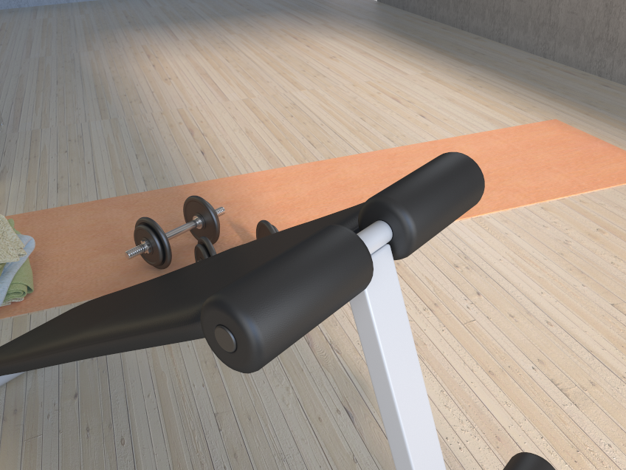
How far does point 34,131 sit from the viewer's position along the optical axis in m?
3.33

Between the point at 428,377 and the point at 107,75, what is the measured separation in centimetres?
342

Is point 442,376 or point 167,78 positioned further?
point 167,78

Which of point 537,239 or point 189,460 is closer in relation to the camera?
point 189,460

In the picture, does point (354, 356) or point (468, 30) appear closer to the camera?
point (354, 356)

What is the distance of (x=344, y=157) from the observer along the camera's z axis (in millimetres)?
2831

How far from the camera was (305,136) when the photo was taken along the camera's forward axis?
3.09m

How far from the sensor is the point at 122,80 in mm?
4145

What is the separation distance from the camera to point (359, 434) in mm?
1437

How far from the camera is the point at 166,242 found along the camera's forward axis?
1976mm

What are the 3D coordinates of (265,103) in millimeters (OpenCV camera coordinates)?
(-261, -717, 3569)

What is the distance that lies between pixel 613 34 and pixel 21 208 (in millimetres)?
3119

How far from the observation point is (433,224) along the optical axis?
2.54 ft

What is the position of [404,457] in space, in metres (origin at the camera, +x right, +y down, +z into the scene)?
(0.11, 0.27, 0.80)

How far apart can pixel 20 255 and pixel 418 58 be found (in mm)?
3054

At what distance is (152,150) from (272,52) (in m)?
1.90

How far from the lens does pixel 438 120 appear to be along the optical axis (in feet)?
10.5

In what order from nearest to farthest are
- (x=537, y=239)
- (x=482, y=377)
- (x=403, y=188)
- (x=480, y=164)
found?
(x=403, y=188)
(x=482, y=377)
(x=537, y=239)
(x=480, y=164)

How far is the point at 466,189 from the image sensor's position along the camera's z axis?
822 millimetres

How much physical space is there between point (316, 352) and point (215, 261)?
67 centimetres

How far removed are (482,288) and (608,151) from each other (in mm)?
1247

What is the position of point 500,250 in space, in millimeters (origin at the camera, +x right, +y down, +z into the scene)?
(599, 50, 2091)

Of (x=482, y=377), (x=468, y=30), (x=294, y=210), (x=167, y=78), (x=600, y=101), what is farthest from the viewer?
(x=468, y=30)
